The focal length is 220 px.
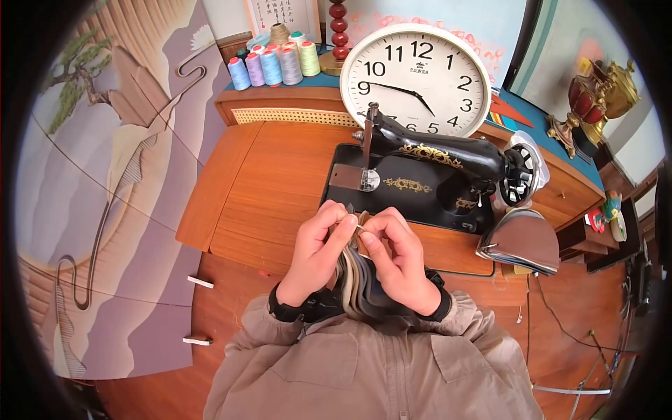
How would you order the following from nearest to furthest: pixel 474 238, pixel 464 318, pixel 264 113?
pixel 464 318 < pixel 474 238 < pixel 264 113

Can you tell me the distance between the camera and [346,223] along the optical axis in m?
0.235

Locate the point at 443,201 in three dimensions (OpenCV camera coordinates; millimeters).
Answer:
(239, -35, 478)

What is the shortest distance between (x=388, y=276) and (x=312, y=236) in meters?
0.096

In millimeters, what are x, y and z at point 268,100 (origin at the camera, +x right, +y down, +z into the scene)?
(-222, -341, 541)

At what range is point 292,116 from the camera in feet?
1.876

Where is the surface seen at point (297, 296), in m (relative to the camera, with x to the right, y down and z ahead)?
(-0.057, 0.098, 0.250)

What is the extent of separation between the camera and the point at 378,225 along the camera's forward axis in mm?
242

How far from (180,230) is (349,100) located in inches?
22.39

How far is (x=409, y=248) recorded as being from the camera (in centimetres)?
23.2

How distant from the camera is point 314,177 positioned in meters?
0.502

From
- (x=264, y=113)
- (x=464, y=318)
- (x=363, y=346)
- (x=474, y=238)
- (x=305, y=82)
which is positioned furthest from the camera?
(x=264, y=113)

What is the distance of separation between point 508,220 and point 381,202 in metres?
0.302

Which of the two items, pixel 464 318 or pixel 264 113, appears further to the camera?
pixel 264 113

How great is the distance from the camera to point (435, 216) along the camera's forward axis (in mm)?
498

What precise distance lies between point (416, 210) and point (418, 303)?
28.8cm

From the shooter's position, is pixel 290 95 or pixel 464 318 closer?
pixel 464 318

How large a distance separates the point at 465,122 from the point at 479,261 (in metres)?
0.325

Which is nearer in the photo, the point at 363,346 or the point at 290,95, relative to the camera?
the point at 363,346

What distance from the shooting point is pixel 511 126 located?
1.450 feet

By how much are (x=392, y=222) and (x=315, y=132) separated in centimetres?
42.2

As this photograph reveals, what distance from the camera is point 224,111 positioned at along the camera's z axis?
0.577 metres

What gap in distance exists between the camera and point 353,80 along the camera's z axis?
0.393m
